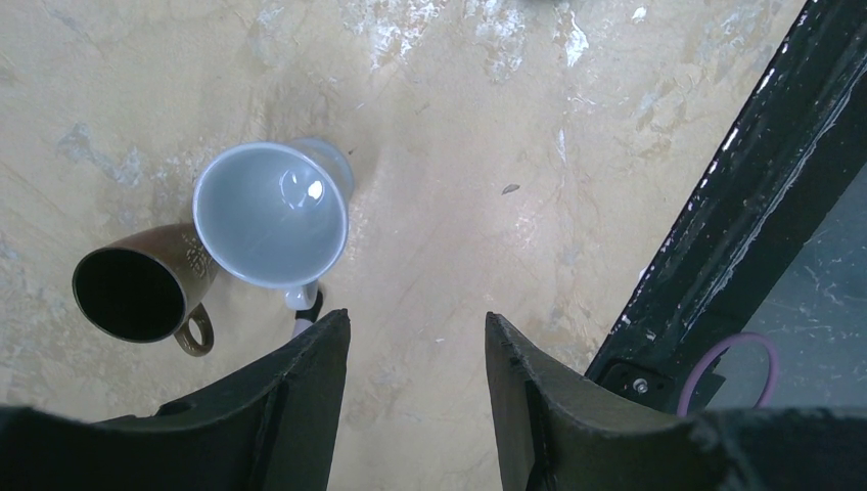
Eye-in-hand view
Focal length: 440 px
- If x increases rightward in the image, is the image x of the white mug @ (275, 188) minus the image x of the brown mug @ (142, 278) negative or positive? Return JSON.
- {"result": "positive"}
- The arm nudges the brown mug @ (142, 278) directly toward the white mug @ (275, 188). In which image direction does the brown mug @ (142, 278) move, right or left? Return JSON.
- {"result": "right"}
